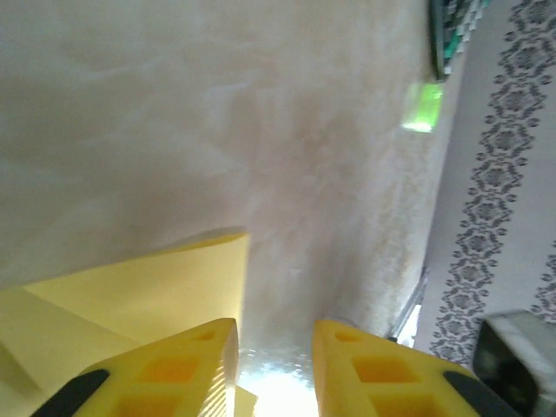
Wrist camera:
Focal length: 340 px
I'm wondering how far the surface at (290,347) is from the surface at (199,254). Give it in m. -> 0.111 m
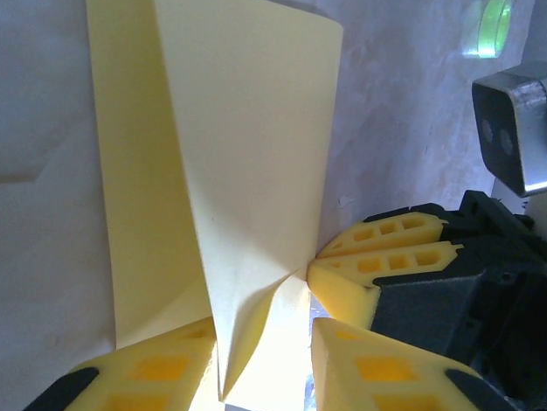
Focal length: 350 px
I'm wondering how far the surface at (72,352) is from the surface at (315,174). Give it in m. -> 0.108 m
